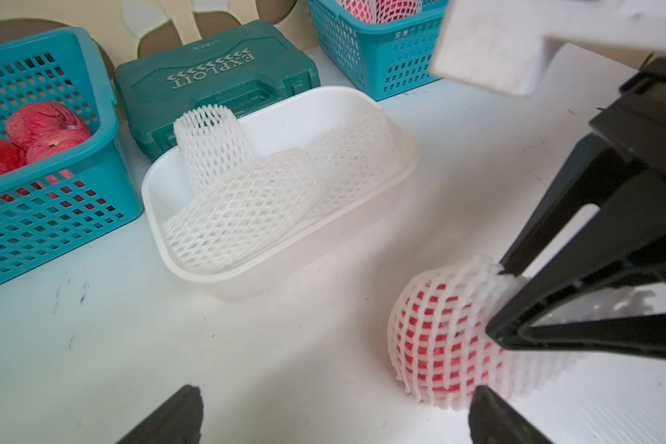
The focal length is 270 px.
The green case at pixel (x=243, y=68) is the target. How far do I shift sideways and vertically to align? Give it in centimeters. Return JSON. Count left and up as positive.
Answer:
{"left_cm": 12.4, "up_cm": 11.8}
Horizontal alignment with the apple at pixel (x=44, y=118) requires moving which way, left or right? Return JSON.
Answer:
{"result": "left"}
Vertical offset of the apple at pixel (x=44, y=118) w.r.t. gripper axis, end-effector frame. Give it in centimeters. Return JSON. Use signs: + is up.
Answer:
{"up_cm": 6.7}
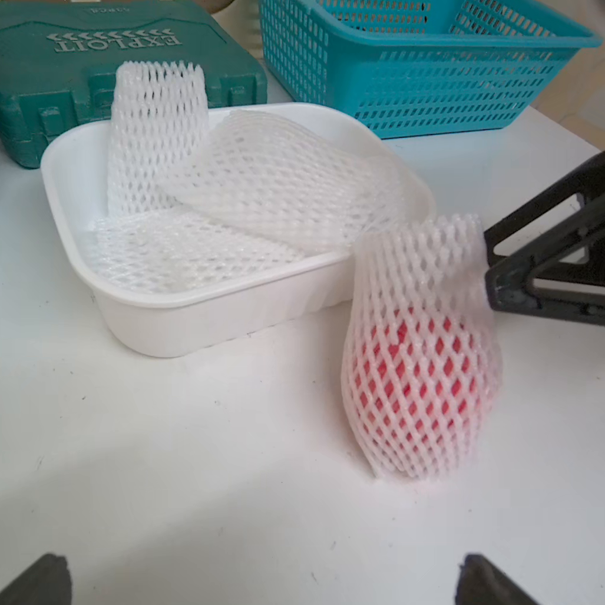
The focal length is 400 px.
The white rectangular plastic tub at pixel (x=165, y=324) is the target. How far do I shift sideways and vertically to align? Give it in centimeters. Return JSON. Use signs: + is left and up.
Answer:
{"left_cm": 5.5, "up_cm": 0.1}
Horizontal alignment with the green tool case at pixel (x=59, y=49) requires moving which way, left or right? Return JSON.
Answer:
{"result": "left"}
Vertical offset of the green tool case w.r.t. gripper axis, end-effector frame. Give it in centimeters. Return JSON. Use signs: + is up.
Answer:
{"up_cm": 15.2}
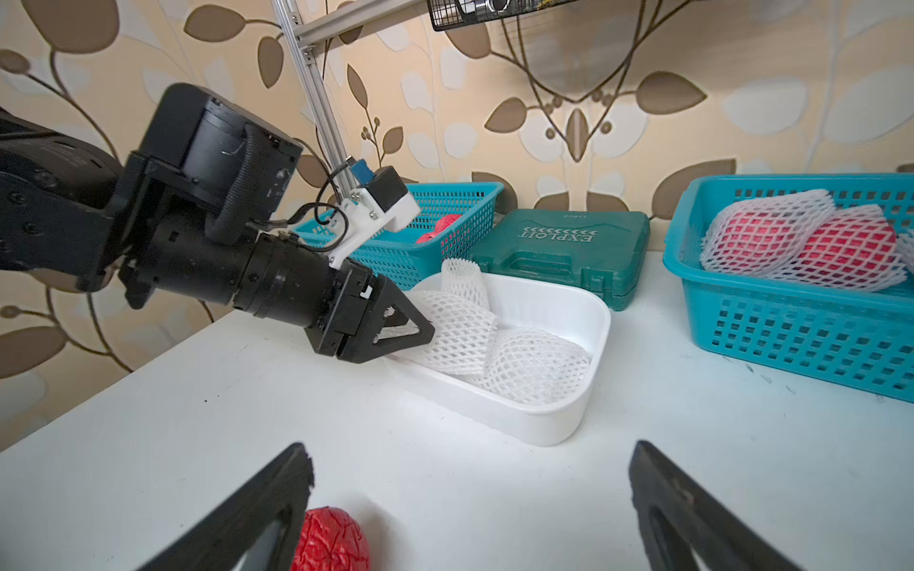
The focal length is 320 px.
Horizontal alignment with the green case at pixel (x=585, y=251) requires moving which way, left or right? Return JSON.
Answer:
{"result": "right"}
